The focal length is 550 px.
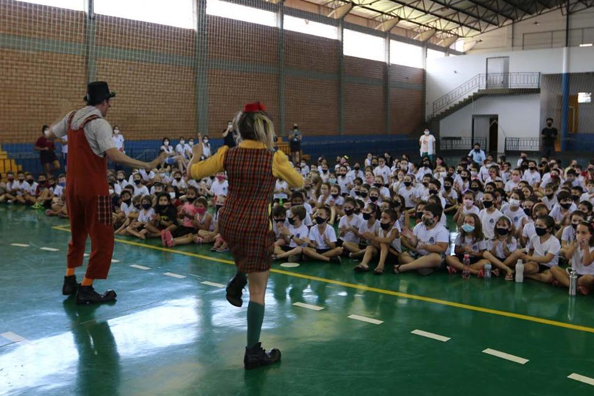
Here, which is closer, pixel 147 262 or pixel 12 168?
pixel 147 262

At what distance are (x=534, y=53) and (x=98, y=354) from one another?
1471 inches

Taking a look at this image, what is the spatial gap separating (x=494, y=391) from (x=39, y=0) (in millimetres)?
18272

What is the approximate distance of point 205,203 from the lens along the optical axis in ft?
33.6

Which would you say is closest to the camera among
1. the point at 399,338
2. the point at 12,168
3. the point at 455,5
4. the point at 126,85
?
the point at 399,338

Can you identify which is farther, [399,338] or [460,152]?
[460,152]

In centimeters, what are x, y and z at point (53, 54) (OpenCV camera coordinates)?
(-817, -480, 1797)

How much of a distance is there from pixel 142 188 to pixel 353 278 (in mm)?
6954

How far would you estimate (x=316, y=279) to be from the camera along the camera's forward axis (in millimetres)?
7554

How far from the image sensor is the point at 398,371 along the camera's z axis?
4501 mm

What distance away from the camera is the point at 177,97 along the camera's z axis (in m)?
22.1

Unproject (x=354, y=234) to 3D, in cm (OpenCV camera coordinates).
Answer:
(92, 58, 887)

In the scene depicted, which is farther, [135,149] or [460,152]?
[460,152]

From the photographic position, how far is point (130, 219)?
1085 centimetres

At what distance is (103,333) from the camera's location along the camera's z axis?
5188mm

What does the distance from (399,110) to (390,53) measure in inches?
155

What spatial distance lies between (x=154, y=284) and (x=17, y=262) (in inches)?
102

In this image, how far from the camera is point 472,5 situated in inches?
1353

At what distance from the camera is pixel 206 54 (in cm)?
2278

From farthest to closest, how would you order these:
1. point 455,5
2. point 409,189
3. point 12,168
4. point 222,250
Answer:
point 455,5 > point 12,168 > point 409,189 > point 222,250

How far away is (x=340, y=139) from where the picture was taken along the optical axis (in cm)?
3101

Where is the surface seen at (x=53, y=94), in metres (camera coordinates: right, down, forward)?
(-8.22, -3.50, 18.17)

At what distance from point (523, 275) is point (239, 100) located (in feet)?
62.1
